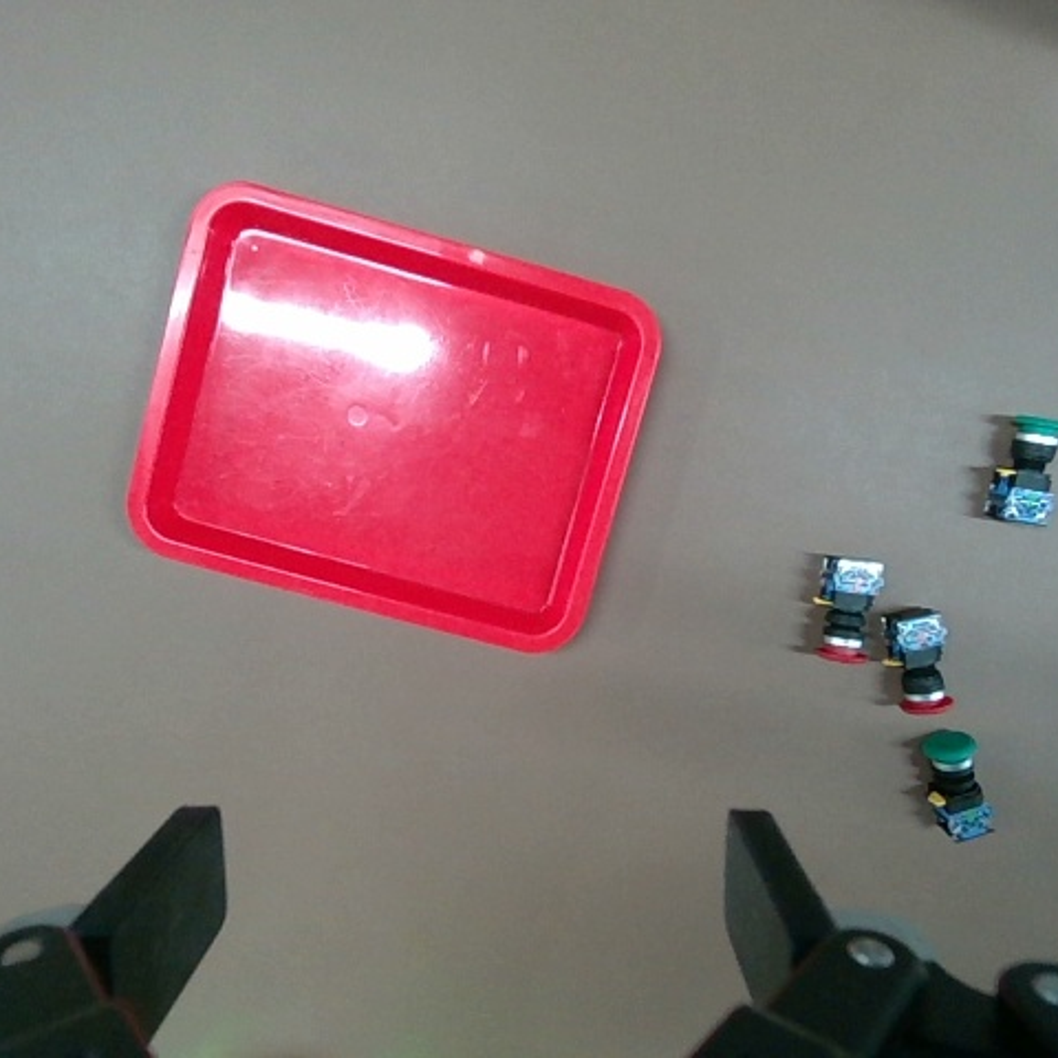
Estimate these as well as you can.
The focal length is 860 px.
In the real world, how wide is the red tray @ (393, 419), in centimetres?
33.1 centimetres

